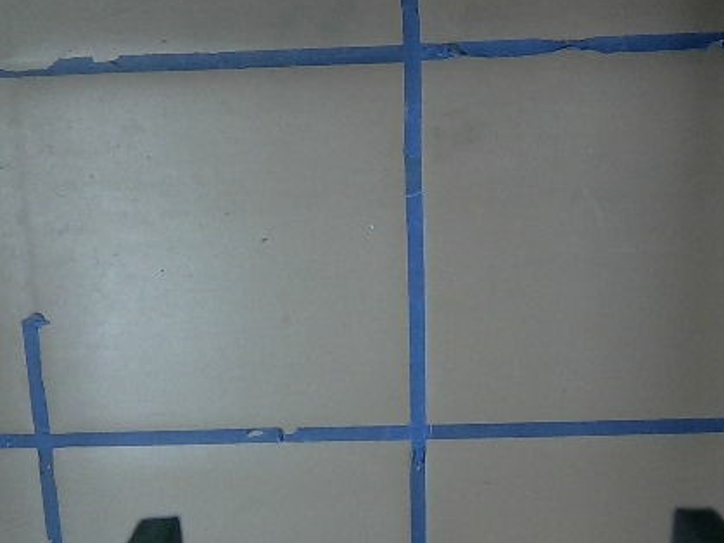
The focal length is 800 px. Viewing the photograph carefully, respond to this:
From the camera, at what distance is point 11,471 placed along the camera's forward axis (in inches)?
21.28

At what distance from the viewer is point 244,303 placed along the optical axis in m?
0.510

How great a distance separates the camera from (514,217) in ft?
1.616

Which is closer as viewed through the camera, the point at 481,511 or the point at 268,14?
the point at 268,14

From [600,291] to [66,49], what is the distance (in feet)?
1.179

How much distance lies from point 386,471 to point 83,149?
0.282 metres

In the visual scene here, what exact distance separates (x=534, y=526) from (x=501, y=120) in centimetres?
26.9

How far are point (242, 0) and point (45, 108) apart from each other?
0.451 feet

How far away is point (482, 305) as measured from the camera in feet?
1.659

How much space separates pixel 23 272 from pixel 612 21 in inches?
15.51

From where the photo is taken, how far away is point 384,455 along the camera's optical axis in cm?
53.0

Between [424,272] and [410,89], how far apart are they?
11.3cm

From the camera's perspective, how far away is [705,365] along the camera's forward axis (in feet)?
1.676

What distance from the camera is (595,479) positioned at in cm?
53.0

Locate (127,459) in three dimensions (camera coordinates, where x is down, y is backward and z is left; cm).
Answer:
(12.4, -53.6, 15.6)

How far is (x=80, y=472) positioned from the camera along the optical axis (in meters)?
0.539

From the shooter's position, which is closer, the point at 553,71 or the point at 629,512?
the point at 553,71

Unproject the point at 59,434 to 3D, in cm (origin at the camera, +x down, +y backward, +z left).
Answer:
(10.8, -53.4, 20.0)

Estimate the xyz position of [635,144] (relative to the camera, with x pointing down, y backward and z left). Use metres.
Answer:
(-0.077, -0.480, -0.165)

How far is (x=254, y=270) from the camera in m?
0.505
